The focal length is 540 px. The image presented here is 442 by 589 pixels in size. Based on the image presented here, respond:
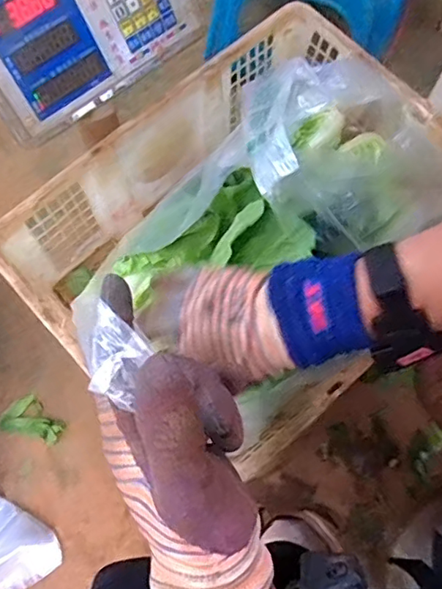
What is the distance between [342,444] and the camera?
2.456ft

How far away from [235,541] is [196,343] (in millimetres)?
173

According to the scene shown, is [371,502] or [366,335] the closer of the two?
[366,335]

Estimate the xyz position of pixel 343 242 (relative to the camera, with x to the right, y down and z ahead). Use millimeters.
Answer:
(105, -45, 465)

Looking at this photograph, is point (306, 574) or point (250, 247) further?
point (250, 247)

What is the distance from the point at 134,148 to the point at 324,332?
0.347 meters

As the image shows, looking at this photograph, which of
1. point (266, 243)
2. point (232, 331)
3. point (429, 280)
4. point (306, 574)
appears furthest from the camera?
point (266, 243)

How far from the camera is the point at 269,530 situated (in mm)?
627

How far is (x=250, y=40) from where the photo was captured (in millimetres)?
626

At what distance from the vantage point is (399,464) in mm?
738

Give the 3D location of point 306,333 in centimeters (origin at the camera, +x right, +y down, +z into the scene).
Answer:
(5.8, 2.7, 37.4)

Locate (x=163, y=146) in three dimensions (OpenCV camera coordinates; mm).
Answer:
(-70, -180, 642)

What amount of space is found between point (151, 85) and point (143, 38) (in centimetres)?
39.2

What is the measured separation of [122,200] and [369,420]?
448 mm

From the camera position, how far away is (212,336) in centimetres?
39.2

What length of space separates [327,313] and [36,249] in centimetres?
38.0

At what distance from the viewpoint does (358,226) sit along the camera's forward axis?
1.614 ft

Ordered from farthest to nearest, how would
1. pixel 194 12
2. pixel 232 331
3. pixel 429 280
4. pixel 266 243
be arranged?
1. pixel 194 12
2. pixel 266 243
3. pixel 232 331
4. pixel 429 280

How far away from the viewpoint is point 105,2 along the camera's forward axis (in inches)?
19.67

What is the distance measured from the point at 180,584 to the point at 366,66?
1.910 feet

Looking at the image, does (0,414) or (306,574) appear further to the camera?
(0,414)

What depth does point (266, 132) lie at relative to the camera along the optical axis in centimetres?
41.0

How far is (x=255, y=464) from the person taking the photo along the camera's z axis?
48.1 centimetres
